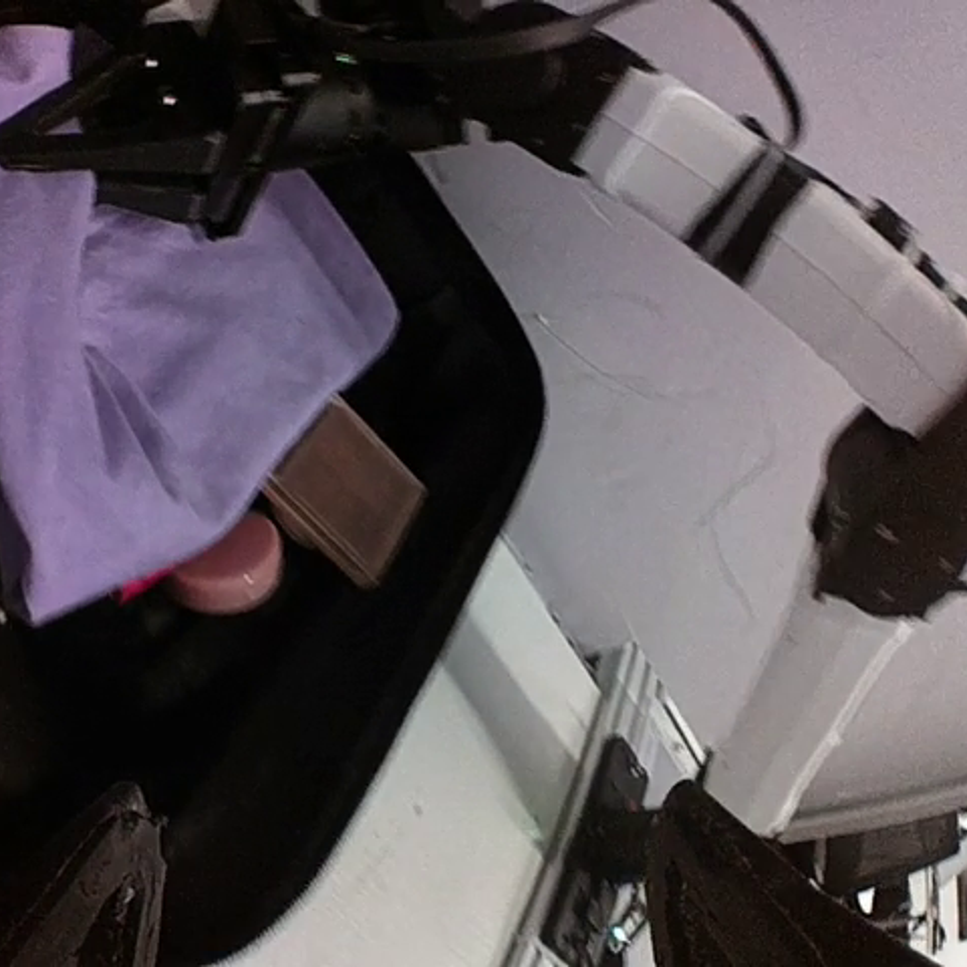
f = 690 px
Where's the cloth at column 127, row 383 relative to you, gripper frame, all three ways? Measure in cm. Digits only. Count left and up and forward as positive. (+9.9, +1.8, +15.8)
